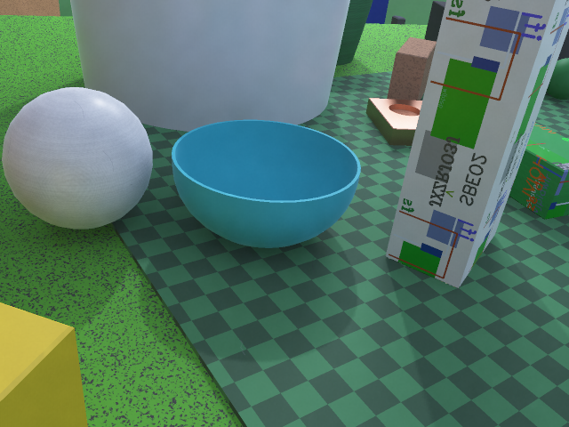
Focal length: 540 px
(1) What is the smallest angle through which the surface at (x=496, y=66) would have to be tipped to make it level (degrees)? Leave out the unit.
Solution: 90
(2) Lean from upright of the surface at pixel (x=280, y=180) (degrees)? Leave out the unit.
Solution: 44
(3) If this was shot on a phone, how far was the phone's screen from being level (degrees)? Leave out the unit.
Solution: 59
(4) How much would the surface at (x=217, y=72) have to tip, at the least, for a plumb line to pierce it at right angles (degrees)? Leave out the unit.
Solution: 86
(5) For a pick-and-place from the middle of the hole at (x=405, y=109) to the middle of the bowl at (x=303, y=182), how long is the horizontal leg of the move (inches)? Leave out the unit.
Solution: 8
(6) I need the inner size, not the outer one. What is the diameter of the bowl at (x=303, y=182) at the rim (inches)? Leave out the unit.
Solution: 4
